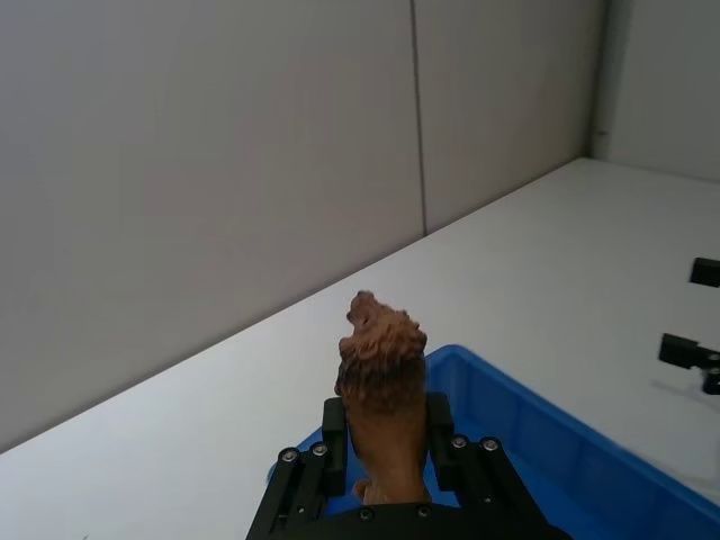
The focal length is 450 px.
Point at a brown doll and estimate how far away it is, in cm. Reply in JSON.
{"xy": [380, 376], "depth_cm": 15.3}
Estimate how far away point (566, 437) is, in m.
0.28
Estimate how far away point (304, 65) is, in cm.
45.4
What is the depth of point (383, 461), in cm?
15.1
